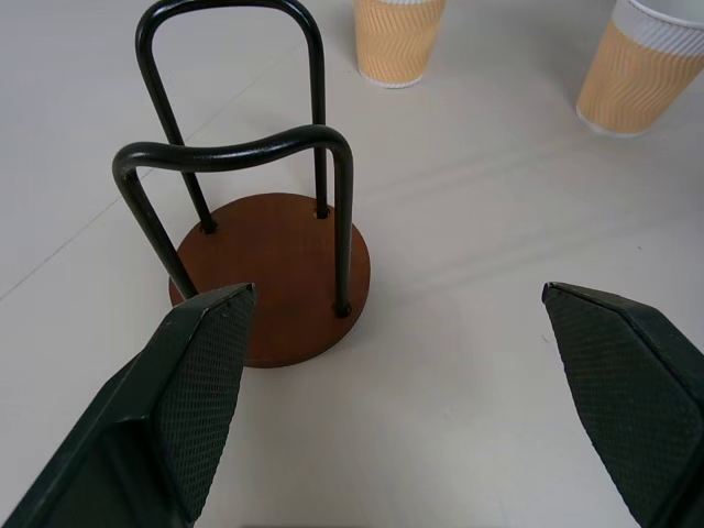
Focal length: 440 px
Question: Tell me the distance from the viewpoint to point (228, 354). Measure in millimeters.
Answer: about 86 millimeters

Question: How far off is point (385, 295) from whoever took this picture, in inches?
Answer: about 9 inches

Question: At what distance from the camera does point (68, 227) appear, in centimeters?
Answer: about 25 centimeters

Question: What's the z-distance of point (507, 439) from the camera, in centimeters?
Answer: about 19 centimeters

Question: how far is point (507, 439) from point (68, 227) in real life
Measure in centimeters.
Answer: about 26 centimeters

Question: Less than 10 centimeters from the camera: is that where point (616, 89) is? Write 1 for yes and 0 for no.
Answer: 0

